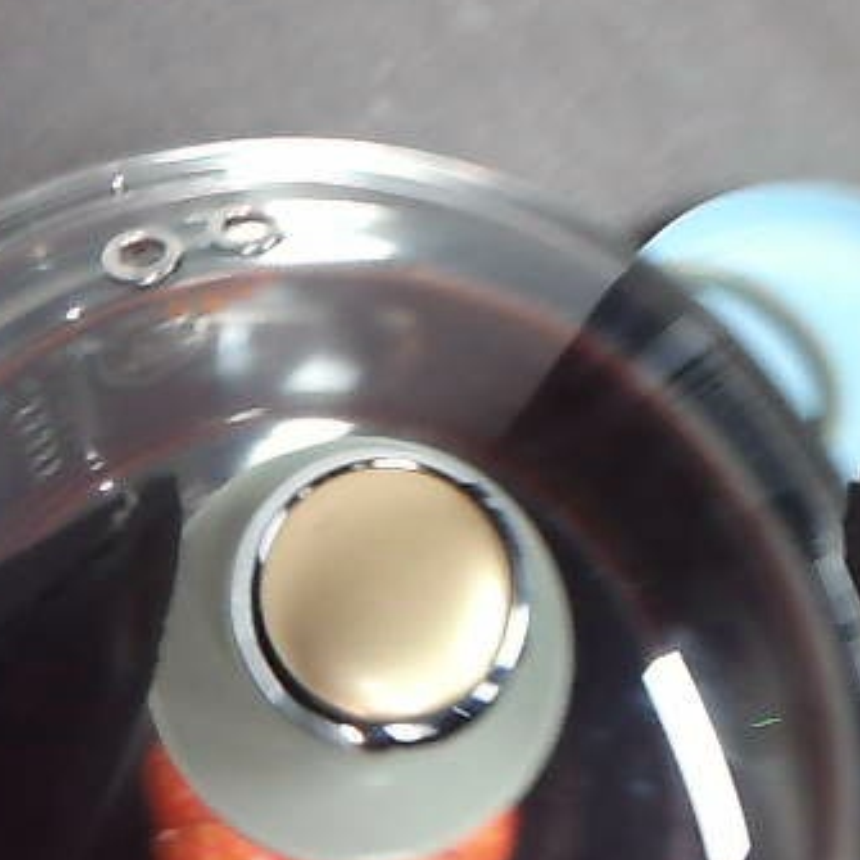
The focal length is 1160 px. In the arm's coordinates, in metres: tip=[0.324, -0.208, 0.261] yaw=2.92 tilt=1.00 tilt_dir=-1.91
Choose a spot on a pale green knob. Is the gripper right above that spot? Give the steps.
Pale green knob: pixel (373, 643)
Going straight down, the gripper lands at: (452, 664)
Error right in the image: about -0.012 m
Error up in the image: about 0.002 m
Image right, in the arm's axes = (cos(yaw), sin(yaw)) = (cos(2.92), sin(2.92)) = (-0.976, 0.220)
Image up, in the arm's axes = (-sin(yaw), cos(yaw)) = (-0.220, -0.976)
Move = error right * image right + error up * image up = -0.012 * (-0.976, 0.220) + 0.002 * (-0.220, -0.976) = (0.011, -0.005) m
Goal = tip + move = (0.324, -0.208) + (0.011, -0.005) = (0.335, -0.213) m
Distance to move = sqrt(0.011^2 + (-0.005)^2) = 0.012 m
Lined up (within 0.02 m)? 0.012 < 0.02, so yes
